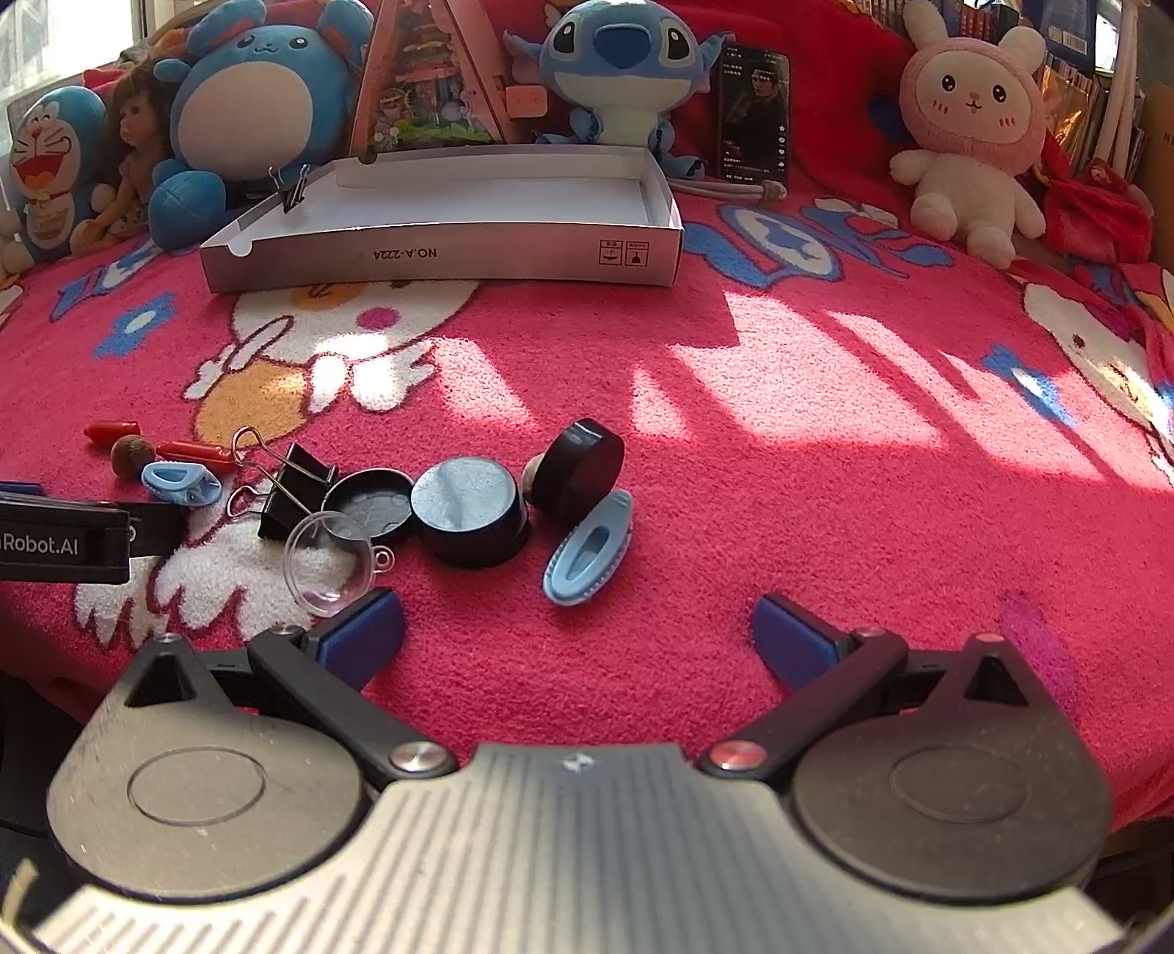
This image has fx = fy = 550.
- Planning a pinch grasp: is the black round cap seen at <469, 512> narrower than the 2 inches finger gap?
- Yep.
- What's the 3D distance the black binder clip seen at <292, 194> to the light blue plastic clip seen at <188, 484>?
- 12.5 inches.
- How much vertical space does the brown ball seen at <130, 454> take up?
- 0.7 inches.
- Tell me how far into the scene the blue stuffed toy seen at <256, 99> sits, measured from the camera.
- 14.1 inches.
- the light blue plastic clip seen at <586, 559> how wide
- 0.7 inches.
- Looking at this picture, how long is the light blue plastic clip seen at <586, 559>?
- 1.4 inches.
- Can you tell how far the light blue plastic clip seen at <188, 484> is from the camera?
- 6.4 inches.
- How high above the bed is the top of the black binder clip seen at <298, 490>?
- 0.7 inches.
